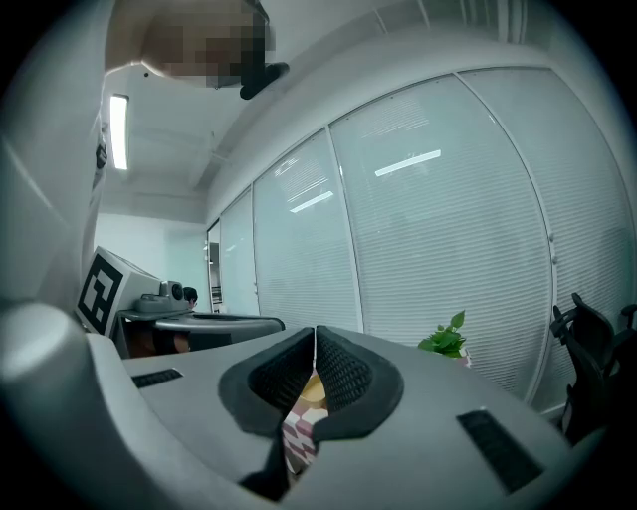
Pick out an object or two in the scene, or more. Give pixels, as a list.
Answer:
- lit ceiling strip light [119, 128]

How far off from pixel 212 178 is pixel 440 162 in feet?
12.111

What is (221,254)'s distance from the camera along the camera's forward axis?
6.922 feet

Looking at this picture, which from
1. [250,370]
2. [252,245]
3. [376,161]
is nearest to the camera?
[250,370]

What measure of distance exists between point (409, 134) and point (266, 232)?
4.539 feet

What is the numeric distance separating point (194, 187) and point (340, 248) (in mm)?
3566

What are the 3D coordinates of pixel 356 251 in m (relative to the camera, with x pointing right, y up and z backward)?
(0.226, 0.006, -0.881)

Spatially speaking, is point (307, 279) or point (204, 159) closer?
point (307, 279)

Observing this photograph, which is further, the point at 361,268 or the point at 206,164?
the point at 206,164

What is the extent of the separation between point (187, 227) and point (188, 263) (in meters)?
0.742

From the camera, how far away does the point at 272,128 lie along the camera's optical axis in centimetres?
150.3

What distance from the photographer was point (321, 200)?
1.049m

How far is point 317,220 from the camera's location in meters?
1.068

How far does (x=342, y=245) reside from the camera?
3.084 ft

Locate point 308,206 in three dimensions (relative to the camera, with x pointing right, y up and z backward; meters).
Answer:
(-0.083, 0.351, -1.122)

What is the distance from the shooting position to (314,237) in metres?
1.074

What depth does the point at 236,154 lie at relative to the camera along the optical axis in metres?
2.057

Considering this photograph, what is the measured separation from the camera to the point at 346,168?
93.7 cm
